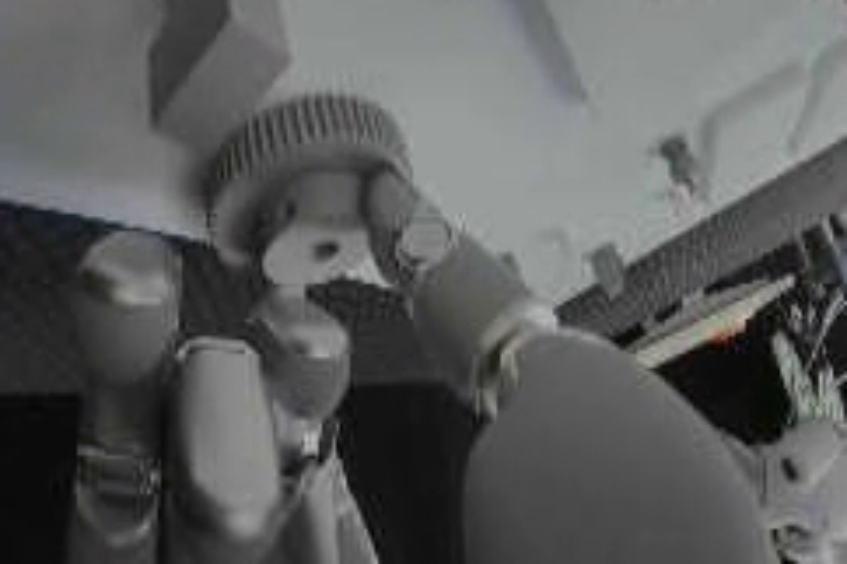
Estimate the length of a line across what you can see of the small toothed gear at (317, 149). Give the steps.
Actual size ≈ 4.8 cm
Edges: (209, 212), (382, 113)
Apparent size = √((382 − 209)² + (212 − 113)²) = 199 px
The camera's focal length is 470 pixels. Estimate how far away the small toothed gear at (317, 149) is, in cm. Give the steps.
Depth = focal length × actual size ÷ apparent size = 470 × 4.8 ÷ 199 = 11.3 cm
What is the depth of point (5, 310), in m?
0.128
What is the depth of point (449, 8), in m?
0.096
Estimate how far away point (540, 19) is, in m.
0.105
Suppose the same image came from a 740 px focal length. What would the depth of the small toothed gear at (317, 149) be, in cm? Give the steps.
Depth = focal length × actual size ÷ apparent size = 740 × 4.8 ÷ 199 = 17.8 cm
